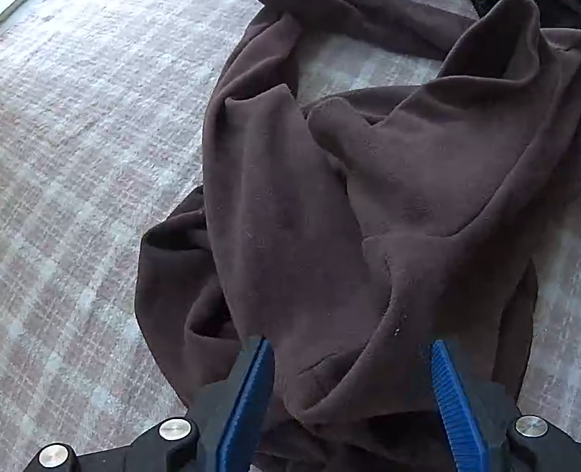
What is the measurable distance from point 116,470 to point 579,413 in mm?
270

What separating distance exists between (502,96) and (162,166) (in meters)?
0.227

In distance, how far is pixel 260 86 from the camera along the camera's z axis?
27.9cm

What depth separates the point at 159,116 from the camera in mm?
302

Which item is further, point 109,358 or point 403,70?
point 403,70

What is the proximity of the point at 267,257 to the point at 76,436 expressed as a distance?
0.529ft

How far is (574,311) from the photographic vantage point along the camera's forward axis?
242 mm

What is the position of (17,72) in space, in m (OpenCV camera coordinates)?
(-0.269, -0.151, 0.330)

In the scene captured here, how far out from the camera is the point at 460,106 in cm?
23.6

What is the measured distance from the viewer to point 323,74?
1.045 ft

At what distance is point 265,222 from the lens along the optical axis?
0.707 feet

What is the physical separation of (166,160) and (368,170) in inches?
5.66

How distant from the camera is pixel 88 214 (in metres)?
0.271

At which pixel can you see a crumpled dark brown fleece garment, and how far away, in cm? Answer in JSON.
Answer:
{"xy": [360, 193], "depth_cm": 22.4}

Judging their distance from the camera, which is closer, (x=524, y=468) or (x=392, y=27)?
(x=524, y=468)

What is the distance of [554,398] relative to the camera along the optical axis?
220 mm

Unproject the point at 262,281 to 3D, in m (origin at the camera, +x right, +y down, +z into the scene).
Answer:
(-0.013, 0.022, 0.206)
